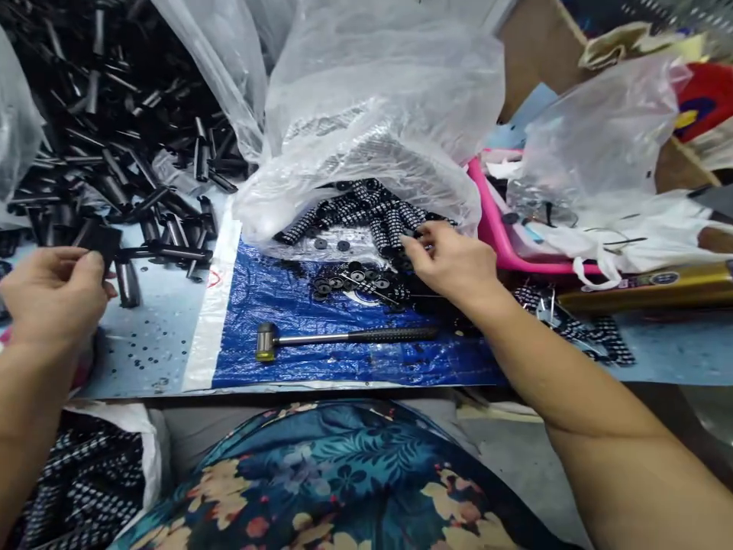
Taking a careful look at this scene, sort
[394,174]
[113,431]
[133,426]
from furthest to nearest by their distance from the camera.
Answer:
[113,431]
[133,426]
[394,174]

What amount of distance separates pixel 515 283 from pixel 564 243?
102 millimetres

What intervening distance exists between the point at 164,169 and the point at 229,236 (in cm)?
21.9

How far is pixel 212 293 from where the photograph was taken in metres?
0.307

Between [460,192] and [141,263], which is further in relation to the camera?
[141,263]

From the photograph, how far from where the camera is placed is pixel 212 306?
1.001 ft

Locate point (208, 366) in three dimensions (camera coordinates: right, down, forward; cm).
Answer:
(-20.2, 15.5, 27.9)

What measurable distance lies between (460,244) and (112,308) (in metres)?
0.465

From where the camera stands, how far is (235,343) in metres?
0.299

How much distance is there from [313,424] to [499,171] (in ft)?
1.923

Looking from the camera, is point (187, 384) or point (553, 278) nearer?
point (187, 384)

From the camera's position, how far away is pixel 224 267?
1.087 ft

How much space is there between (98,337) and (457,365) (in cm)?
49.2

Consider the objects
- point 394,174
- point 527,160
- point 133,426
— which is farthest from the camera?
point 527,160

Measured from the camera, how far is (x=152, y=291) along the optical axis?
12.02 inches

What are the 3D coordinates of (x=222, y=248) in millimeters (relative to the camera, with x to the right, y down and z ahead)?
(-226, -56, 344)

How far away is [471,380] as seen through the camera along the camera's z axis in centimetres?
35.6

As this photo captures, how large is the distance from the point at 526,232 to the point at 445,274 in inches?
7.63

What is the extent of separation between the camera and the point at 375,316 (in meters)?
0.358

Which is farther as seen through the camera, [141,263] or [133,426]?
[141,263]

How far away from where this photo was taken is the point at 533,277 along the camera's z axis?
431 mm

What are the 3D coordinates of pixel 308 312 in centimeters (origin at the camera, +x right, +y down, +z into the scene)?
(-8.6, 7.3, 33.9)

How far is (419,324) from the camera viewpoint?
0.368 meters
